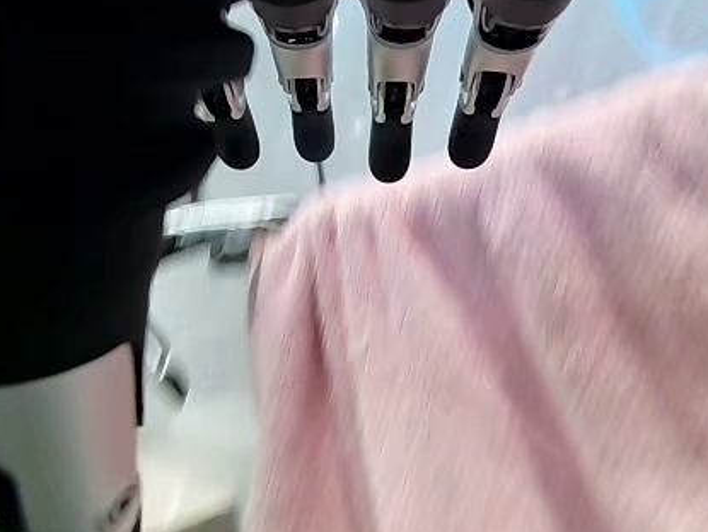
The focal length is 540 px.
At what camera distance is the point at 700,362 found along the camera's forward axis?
0.676ft

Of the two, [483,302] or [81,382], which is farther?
[483,302]

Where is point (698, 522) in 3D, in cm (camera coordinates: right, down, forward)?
(13.0, 9.7, 20.4)

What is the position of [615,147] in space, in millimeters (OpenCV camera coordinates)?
(109, -50, 229)

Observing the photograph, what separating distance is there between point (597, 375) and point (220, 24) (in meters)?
0.225

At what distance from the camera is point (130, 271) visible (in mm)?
64

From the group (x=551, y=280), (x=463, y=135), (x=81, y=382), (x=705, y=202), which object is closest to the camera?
(x=81, y=382)

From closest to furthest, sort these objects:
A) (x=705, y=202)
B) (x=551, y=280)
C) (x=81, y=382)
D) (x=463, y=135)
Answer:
(x=81, y=382), (x=463, y=135), (x=705, y=202), (x=551, y=280)

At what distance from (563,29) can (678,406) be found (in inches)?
8.27

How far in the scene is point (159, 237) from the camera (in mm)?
67

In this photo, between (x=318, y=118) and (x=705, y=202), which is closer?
(x=318, y=118)

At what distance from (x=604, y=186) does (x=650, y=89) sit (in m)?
0.042

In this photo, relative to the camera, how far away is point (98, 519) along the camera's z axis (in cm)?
7.4

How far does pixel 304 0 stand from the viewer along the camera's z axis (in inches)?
3.69

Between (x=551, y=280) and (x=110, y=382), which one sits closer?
(x=110, y=382)

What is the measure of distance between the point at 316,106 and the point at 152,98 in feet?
0.365

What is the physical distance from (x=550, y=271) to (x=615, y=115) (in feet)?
0.235

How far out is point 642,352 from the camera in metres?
0.222

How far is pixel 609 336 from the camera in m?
0.231

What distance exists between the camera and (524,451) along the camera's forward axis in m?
0.257

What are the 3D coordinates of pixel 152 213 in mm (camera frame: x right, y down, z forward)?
(-24, -6, 63)

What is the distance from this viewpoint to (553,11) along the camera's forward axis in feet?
0.336
